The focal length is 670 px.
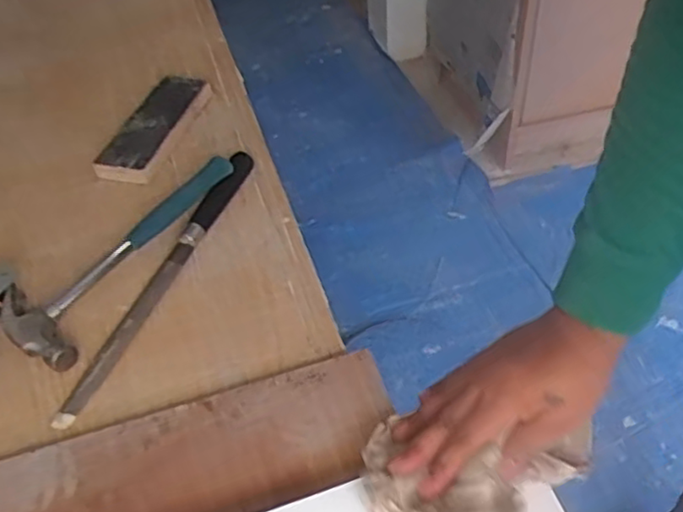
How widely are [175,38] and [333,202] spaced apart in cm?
65.4

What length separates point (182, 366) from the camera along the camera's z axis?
57.1cm

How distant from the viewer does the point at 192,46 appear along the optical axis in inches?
37.89

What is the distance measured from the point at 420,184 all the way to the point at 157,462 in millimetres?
1221

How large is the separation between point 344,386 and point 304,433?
0.161ft

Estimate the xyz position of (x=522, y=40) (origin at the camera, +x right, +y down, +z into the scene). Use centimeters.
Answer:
(37.5, -44.7, 137.7)

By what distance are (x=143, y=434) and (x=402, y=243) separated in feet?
3.378

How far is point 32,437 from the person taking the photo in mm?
543

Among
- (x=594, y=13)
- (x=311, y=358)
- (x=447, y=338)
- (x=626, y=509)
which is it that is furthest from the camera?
(x=594, y=13)

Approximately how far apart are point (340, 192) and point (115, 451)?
114.9cm

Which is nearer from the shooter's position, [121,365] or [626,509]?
[121,365]

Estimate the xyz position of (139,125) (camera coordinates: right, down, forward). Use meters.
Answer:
(-0.218, -0.142, 0.785)

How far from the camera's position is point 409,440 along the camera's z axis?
1.569ft

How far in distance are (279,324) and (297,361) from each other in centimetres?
4.2

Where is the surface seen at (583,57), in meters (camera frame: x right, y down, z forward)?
(0.572, -0.468, 1.550)

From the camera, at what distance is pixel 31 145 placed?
80.1 centimetres

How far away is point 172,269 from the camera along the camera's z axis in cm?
64.9

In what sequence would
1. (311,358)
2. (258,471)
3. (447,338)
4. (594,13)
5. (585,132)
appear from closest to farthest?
1. (258,471)
2. (311,358)
3. (447,338)
4. (594,13)
5. (585,132)

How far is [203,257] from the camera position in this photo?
2.147ft

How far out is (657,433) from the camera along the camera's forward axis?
3.703 feet

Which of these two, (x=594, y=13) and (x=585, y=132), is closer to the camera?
(x=594, y=13)

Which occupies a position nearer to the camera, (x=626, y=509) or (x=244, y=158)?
(x=244, y=158)

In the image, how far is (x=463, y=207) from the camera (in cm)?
157.7
